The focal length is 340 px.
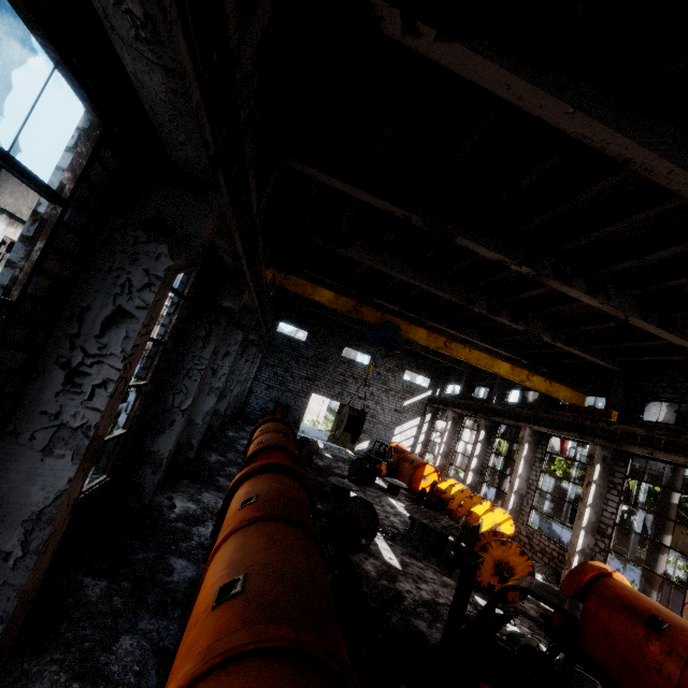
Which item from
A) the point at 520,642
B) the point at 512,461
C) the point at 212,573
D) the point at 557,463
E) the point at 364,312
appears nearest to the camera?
the point at 212,573

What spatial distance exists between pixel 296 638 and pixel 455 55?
7946mm

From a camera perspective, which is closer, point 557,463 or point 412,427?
point 412,427

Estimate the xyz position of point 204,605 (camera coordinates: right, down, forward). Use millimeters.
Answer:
(-1782, 3350, 4402)

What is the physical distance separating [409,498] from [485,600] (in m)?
10.7

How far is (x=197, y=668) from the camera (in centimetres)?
326

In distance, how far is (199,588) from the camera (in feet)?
19.6

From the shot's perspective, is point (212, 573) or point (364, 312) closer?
point (212, 573)

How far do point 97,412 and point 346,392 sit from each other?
93.5 feet

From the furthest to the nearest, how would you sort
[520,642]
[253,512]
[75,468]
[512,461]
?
[512,461], [520,642], [253,512], [75,468]

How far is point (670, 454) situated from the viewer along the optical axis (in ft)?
42.1

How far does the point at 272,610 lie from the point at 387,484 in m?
20.9

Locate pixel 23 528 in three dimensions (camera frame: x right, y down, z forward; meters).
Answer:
(-3.39, 1.95, 3.63)

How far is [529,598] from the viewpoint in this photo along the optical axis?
12562 mm

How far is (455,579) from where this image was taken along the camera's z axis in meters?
12.0

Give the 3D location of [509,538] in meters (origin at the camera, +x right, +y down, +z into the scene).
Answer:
(6.00, 7.06, 12.52)

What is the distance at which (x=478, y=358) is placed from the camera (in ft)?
53.5

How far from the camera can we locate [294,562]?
4.96m

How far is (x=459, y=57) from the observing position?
5.31 m

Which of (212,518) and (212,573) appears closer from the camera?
(212,573)

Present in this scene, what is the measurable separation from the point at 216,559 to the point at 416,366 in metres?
29.4

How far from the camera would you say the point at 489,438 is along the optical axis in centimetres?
2425

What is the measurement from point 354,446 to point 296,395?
7.30 meters
